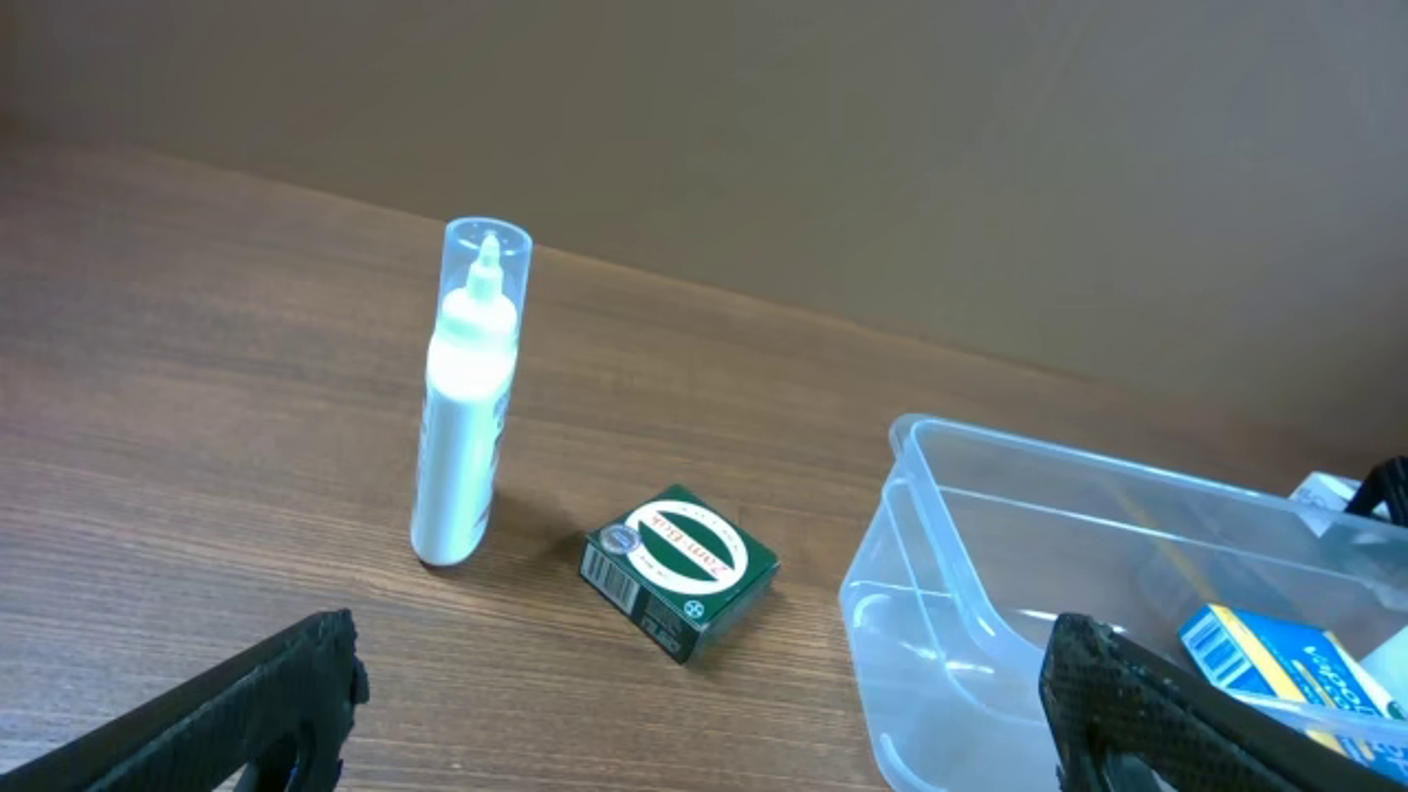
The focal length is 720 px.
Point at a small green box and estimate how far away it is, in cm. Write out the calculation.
Pixel: (683, 570)
Edges: (623, 516), (738, 619)
Apparent span = √((738 - 623)² + (619 - 516)²) = 154 px
True span ≈ 6.6 cm
Distance = focal length · true span / apparent span = 720 · 6.6 / 154 = 30.9 cm
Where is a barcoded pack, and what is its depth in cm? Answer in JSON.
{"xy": [1263, 656], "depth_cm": 34.1}
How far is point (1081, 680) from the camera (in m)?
0.09
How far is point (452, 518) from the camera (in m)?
0.28
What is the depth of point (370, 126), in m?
0.54
